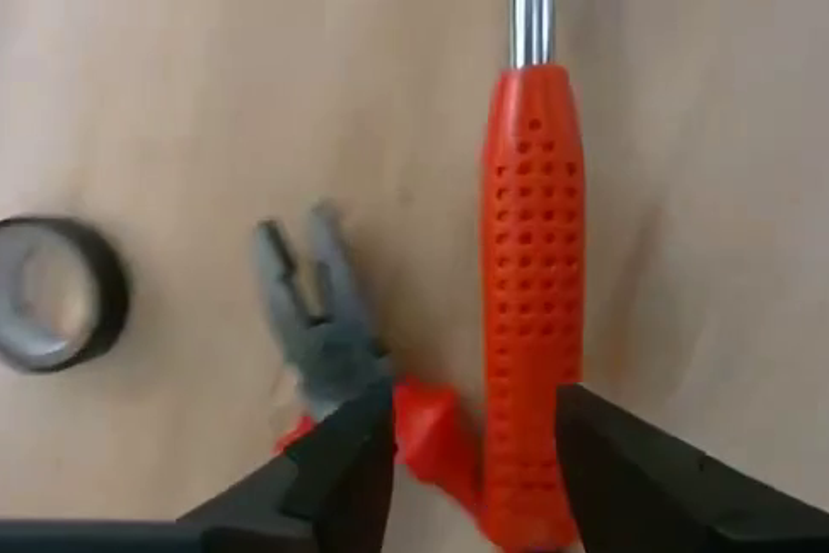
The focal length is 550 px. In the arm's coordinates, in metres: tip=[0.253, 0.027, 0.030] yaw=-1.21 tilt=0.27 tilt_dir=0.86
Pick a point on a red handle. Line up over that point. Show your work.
Red handle: pixel (531, 325)
Spot straight below the gripper: (478, 388)
Gap right in the image ≈ 0.011 m
Gap up in the image ≈ 0.015 m
Image right, in the arm's axes = (cos(yaw), sin(yaw)) = (cos(-1.21), sin(-1.21)) = (0.353, -0.936)
Image up, in the arm's axes = (-sin(yaw), cos(yaw)) = (0.936, 0.353)
Move = gap right × image right + gap up × image up = 0.011 × (0.353, -0.936) + 0.015 × (0.936, 0.353) = (0.018, -0.005) m
Goal = tip + move = (0.253, 0.027) + (0.018, -0.005) = (0.271, 0.022) m
Length of the move = √(0.018² + (-0.005)²) = 0.019 m
Lined up before moving (within 0.02 m)? 0.019 < 0.02, so yes
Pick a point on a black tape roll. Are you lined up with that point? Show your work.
Black tape roll: pixel (46, 296)
Spot straight below the gripper: (478, 388)
Gap right in the image ≈ -0.122 m
Gap up in the image ≈ 0.020 m
Image right, in the arm's axes = (cos(yaw), sin(yaw)) = (cos(-1.21), sin(-1.21)) = (0.353, -0.936)
Image up, in the arm's axes = (-sin(yaw), cos(yaw)) = (0.936, 0.353)
Move = gap right × image right + gap up × image up = -0.122 × (0.353, -0.936) + 0.020 × (0.936, 0.353) = (-0.024, 0.121) m
Goal = tip + move = (0.253, 0.027) + (-0.024, 0.121) = (0.229, 0.148) m
Length of the move = √((-0.024)² + 0.121²) = 0.123 m
Lined up (within 0.02 m)? 0.123 ≥ 0.02, so no
